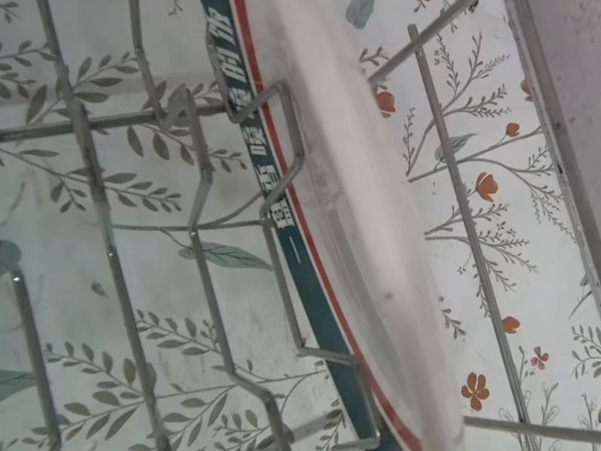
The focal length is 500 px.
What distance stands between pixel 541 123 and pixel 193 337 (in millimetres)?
226

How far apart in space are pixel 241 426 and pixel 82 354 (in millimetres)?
63

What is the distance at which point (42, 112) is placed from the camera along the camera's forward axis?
0.758 ft

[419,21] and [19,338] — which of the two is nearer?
[19,338]

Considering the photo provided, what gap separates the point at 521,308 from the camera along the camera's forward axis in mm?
262

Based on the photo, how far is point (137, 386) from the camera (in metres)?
0.219

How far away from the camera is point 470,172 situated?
27.0cm

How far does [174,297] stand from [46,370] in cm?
4.5

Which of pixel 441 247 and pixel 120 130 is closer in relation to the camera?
pixel 120 130

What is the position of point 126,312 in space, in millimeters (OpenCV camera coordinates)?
(-62, 31, 223)

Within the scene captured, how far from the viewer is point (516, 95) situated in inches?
11.31

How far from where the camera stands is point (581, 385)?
0.263 metres

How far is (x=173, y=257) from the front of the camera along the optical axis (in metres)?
0.230

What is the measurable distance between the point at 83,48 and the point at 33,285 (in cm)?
9.0

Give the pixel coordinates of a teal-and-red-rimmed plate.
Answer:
(336, 109)

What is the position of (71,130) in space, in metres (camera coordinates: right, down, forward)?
(-0.083, -0.035, 0.232)

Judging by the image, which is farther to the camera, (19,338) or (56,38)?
(56,38)

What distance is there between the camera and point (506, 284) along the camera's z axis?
0.263 metres
